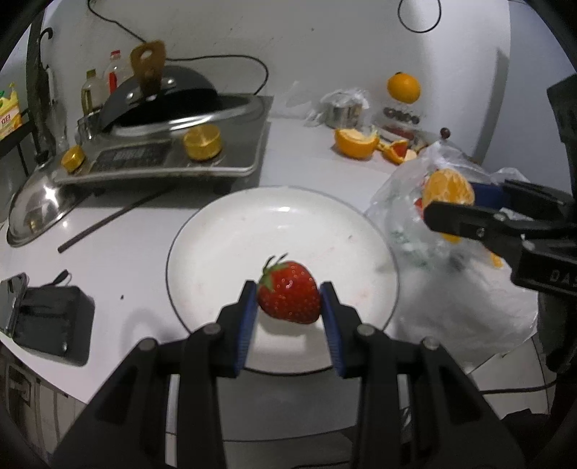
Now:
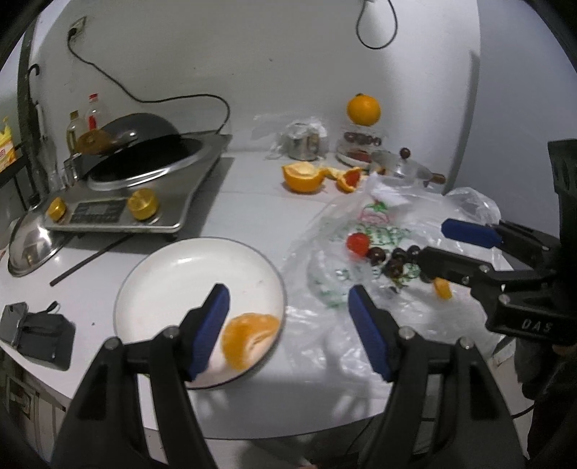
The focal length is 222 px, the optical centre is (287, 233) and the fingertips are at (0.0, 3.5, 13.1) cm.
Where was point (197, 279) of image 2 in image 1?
[272, 235]
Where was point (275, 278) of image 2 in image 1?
[373, 233]
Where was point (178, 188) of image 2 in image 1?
[229, 137]
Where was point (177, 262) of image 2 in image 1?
[245, 214]
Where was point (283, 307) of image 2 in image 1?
[393, 266]
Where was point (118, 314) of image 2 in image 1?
[171, 280]
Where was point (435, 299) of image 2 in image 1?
[492, 267]
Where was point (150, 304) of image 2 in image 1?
[212, 267]
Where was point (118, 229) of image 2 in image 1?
[163, 173]
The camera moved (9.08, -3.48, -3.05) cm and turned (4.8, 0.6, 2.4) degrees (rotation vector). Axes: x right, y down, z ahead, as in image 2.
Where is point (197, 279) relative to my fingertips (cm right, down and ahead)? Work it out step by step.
Same point in image 1: (272, 235)
Lens distortion: too large to triangulate
Depth by eye ~ 24.8 cm
Right of the camera ~ -10.8 cm
Down from the camera ~ 5.6 cm
From the fingertips = (right, down, depth) - fingertips = (-10.8, 5.6, 24.8) - (0.0, 3.5, 13.1) = (-10.8, 2.1, 11.7) cm
Between the fingers? no
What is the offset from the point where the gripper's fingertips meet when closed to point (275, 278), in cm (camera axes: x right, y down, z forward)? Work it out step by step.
Same point in image 1: (373, 233)
Lens distortion: small
Corrected for the turn = (373, 233) rotated by (-4.8, -0.6, -2.4) degrees = (371, 248)
Shift in x = 371 - 275 = 96 px
Pixels from centre = 371 - 287 = 84 px
Depth = (focal length * move right - pixels from centre * move ahead) / shift = (222 * 9.08 - 84 * (-3.05)) / 96 = (2015.76 - (-256.2)) / 96 = 2271.96 / 96 = 23.7 cm
Right of the camera = (x - centre x) * depth / focal length = (275 - 287) * 23.7 / 222 = -1.3 cm
Down from the camera = (y - centre y) * depth / focal length = (278 - 233) * 23.7 / 222 = 4.8 cm
From the fingertips = (right, down, depth) - fingertips = (-1.3, 4.8, 23.7) - (0.0, 3.5, 13.1) = (-1.3, 1.3, 10.6) cm
Between the fingers? no
